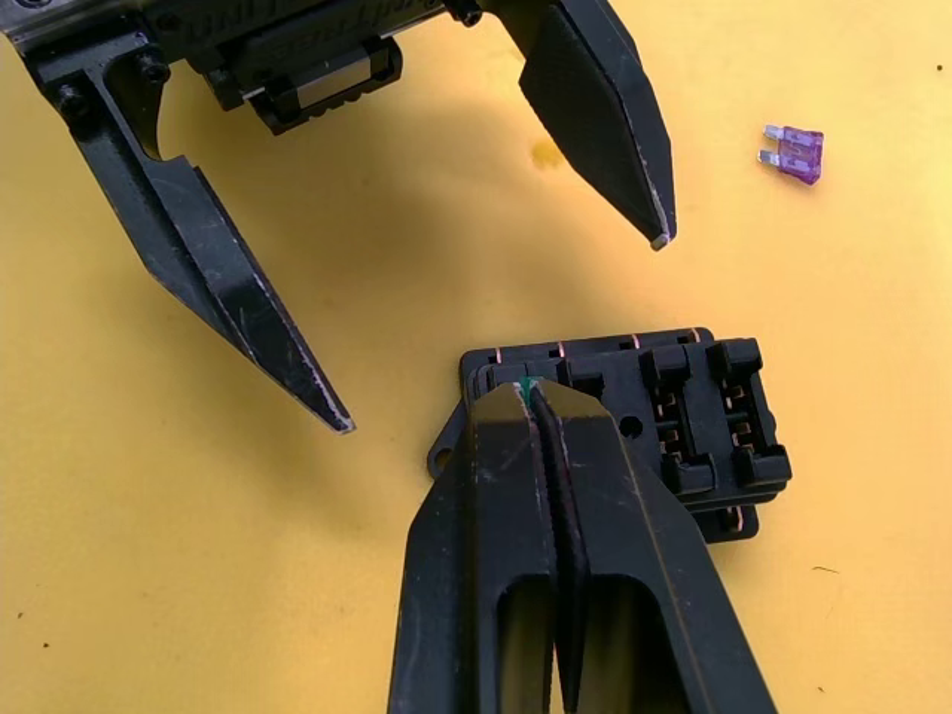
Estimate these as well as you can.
What gripper opening do I need for the purplish fuse (inches)?

0.7 inches

Tell me how far into the scene the purplish fuse sits, measured from the camera.
[1] 6.8 inches
[2] 13.8 inches

1

